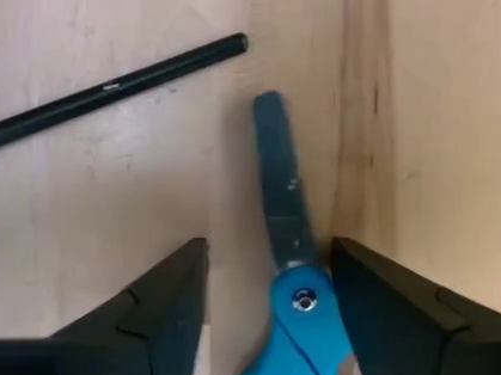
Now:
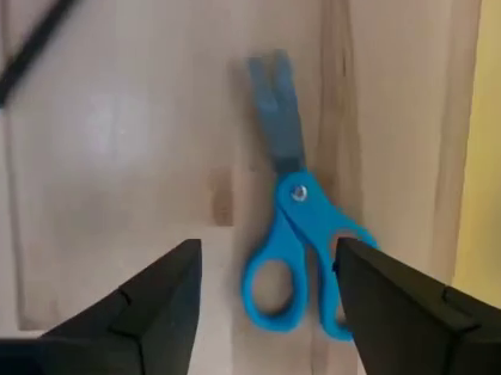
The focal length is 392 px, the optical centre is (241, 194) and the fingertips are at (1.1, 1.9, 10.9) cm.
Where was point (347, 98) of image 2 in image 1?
[379, 145]
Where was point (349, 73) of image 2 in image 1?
[384, 109]
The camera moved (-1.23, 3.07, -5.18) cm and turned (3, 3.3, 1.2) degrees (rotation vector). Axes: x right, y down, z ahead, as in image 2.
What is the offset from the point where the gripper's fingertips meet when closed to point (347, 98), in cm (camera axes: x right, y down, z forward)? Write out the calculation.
In image 1: (379, 145)
Lens distortion: small
Corrected for the turn = (379, 145) rotated by (-3, -3.3, -1.2) degrees = (353, 164)
Shift in y = 164 - 98 = 66 px
Pixels from centre = 164 - 194 = -30 px
Depth = (focal length * move down - pixels from centre * move ahead) / shift = (392 * 3.07 - (-30) * (-5.18)) / 66 = (1203.44 - 155.4) / 66 = 1048.04 / 66 = 15.9 cm
Right of the camera = (x - centre x) * depth / focal length = (347 - 241) * 15.9 / 392 = 4.3 cm
Down from the camera = (y - centre y) * depth / focal length = (98 - 194) * 15.9 / 392 = -3.9 cm
Offset = (right, down, depth) - fingertips = (4.3, -3.9, 15.9) - (1.1, 1.9, 10.9) = (3.2, -5.8, 5.0) cm
Would closing now pinch that exact spot? no
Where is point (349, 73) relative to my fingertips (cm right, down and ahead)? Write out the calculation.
In image 1: (384, 109)
Lens distortion: small
Corrected for the turn = (384, 109) rotated by (-3, -3.3, -1.2) degrees = (356, 129)
Shift in y = 129 - 73 = 56 px
Pixels from centre = 129 - 194 = -65 px
Depth = (focal length * move down - pixels from centre * move ahead) / shift = (392 * 3.07 - (-65) * (-5.18)) / 56 = (1203.44 - 336.7) / 56 = 866.74 / 56 = 15.5 cm
Right of the camera = (x - centre x) * depth / focal length = (349 - 241) * 15.5 / 392 = 4.3 cm
Down from the camera = (y - centre y) * depth / focal length = (73 - 194) * 15.5 / 392 = -4.8 cm
Offset = (right, down, depth) - fingertips = (4.3, -4.8, 15.5) - (1.1, 1.9, 10.9) = (3.2, -6.7, 4.6) cm
Would closing now pinch that exact spot? no
